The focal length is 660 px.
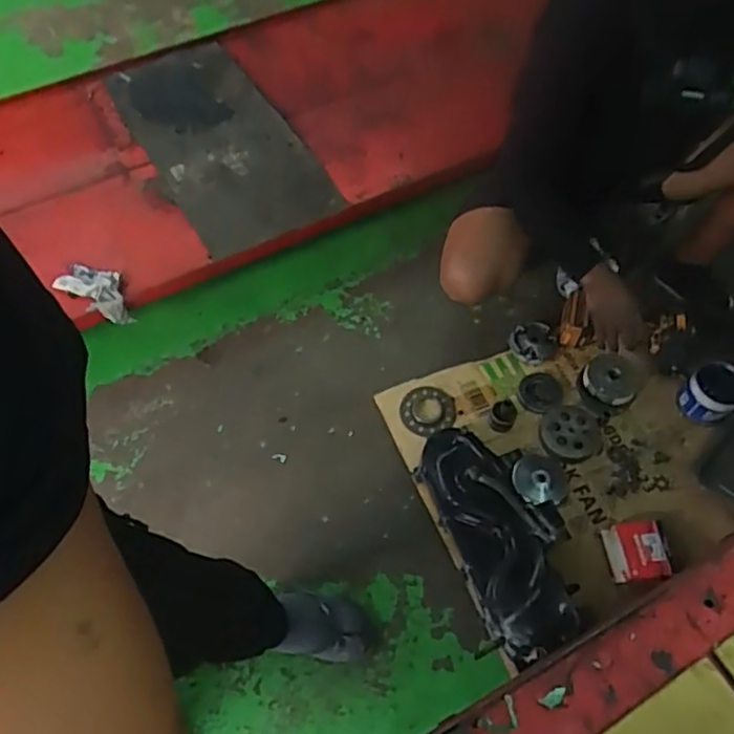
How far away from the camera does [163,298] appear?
5.162ft

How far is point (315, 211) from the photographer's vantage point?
1517mm

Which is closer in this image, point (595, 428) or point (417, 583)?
point (417, 583)

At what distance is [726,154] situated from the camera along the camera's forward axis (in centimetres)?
125.9

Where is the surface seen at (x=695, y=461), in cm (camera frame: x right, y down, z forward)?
(67.4, 19.5, 136.0)

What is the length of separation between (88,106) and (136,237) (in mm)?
463

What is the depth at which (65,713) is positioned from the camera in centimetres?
20.2

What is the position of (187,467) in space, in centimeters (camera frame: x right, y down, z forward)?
(-37.0, 20.6, 136.4)

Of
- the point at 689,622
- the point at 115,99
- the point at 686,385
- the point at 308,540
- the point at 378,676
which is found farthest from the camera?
the point at 115,99

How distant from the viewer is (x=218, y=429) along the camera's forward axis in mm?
1427

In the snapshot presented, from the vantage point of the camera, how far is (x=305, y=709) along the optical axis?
1.140m

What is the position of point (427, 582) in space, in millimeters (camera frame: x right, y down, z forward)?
(112, 402, 1236)

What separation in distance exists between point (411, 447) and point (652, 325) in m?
0.618

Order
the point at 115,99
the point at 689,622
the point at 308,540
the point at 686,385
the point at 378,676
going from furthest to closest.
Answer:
the point at 115,99 → the point at 686,385 → the point at 308,540 → the point at 378,676 → the point at 689,622

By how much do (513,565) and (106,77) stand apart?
158.2 centimetres

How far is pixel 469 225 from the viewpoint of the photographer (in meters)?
1.331

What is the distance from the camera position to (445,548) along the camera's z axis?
126.3 cm

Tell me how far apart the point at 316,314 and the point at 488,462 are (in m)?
0.574

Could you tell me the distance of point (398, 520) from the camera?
130.4cm

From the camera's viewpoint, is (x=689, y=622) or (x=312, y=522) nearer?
(x=689, y=622)

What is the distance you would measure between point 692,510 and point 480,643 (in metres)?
0.512

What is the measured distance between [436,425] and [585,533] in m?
0.362

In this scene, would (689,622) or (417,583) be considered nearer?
(689,622)
